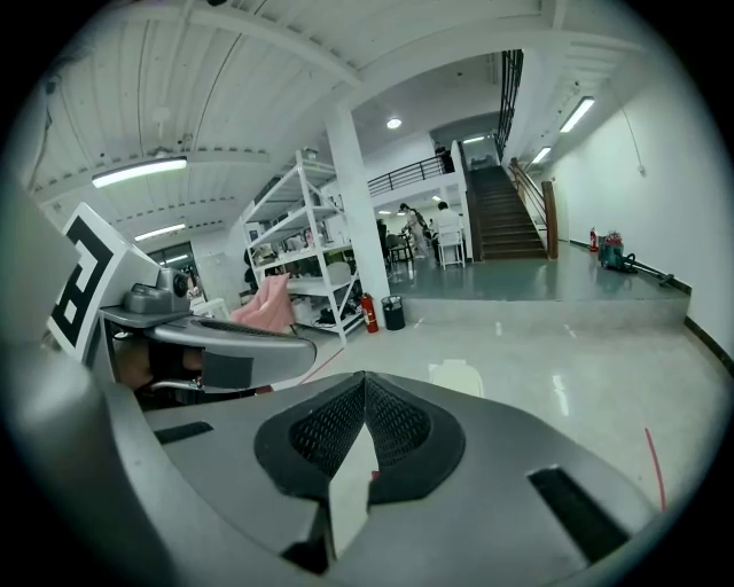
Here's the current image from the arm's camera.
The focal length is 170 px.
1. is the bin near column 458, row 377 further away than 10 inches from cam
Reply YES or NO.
YES
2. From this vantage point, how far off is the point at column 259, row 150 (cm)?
It's about 196.0 centimetres away.
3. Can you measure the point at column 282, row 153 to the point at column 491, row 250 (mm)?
Roughly 3919 millimetres.
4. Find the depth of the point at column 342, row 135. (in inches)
It's roughly 57.8 inches from the lens.
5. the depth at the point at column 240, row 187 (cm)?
275.9 centimetres from the camera.
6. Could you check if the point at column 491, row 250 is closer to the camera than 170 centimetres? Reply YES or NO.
NO
